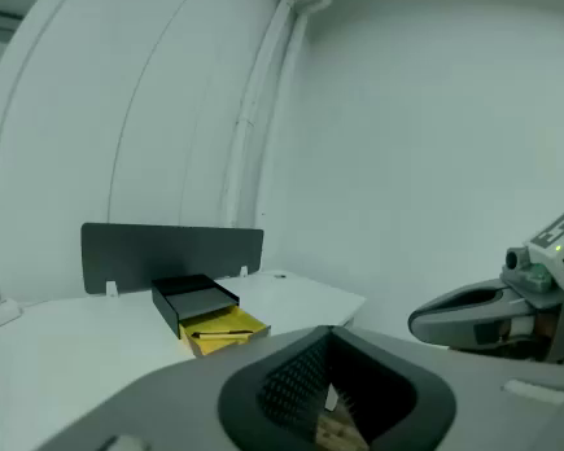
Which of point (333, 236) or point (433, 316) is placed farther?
point (333, 236)

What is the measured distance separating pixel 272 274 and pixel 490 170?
1.296 m

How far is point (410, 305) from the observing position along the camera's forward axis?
79.3cm

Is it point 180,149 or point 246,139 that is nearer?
point 180,149

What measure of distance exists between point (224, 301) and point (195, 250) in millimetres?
317

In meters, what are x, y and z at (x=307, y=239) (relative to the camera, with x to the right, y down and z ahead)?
(0.154, 0.082, 1.172)

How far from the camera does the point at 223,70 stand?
89.5 cm

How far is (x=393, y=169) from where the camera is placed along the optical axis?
883mm

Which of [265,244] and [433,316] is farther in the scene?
[265,244]

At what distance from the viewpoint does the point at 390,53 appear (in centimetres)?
88.6

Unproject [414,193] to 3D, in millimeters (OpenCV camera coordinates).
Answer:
(642, -165, 813)

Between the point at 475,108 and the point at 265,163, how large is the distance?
1204 mm

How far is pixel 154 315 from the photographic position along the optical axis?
1.843 feet

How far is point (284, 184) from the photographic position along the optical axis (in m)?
1.292

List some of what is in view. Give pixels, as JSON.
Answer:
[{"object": "box", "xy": [205, 318]}]

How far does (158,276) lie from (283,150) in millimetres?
975

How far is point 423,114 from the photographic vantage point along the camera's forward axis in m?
0.783

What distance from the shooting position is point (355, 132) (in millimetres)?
1020
